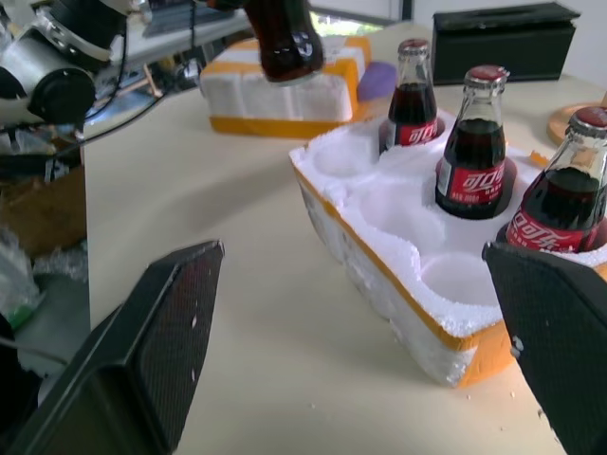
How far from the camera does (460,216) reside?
0.321 metres

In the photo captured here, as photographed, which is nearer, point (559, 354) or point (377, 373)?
point (559, 354)

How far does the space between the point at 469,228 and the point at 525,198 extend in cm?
5.8

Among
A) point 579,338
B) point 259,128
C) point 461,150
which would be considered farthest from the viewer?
point 259,128

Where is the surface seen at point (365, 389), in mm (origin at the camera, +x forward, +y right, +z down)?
(295, 52, 130)

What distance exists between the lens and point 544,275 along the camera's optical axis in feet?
0.247

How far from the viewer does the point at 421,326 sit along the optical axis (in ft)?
0.802

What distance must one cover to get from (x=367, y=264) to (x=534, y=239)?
117 millimetres

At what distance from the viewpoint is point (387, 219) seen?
0.326 metres

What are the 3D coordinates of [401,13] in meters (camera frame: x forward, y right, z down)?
(1.116, 0.304, -0.639)

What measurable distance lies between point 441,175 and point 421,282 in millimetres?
120

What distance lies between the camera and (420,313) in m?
0.232

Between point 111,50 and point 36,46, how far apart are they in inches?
2.43

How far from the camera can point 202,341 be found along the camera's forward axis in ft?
0.271

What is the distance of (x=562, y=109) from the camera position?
1.672 ft

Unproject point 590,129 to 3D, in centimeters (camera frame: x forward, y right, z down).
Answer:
(20.7, 16.2, -5.4)

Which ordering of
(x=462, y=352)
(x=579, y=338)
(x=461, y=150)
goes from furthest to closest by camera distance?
1. (x=461, y=150)
2. (x=462, y=352)
3. (x=579, y=338)

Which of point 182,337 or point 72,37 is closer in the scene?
point 182,337

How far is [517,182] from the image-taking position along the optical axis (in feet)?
1.008

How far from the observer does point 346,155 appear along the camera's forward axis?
1.248ft

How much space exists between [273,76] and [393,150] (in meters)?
0.132

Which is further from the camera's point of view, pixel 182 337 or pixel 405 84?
pixel 405 84

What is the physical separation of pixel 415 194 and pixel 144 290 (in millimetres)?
296
